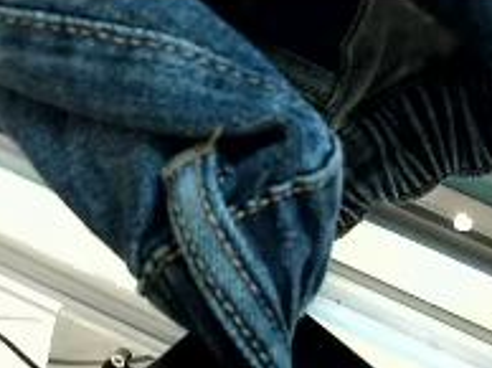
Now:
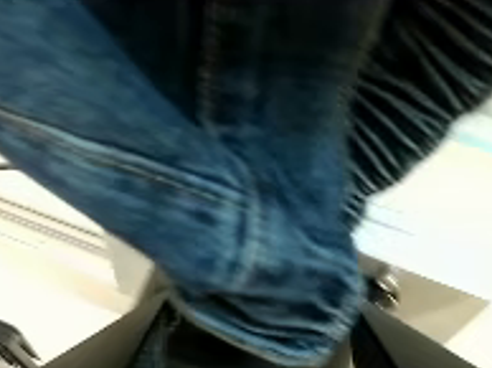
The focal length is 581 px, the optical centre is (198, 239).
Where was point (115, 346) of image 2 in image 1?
on the gripper
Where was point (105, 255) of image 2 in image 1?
out of view
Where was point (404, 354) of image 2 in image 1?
on the gripper
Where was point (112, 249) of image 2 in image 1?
out of view
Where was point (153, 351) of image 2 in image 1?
on the gripper
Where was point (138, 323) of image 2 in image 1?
on the gripper
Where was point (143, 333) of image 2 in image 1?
on the gripper
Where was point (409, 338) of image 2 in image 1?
on the gripper
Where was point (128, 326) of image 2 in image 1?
on the gripper
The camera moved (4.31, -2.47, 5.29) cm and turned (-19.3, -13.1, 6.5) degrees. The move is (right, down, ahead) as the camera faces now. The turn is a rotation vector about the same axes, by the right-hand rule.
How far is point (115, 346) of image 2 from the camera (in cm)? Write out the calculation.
Match in image 1: it moves with the camera, so can't triangulate
Estimated depth: about 12.2 cm
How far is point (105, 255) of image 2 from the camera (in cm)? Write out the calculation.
Match in image 1: out of view, so can't triangulate
Estimated depth: about 37.6 cm
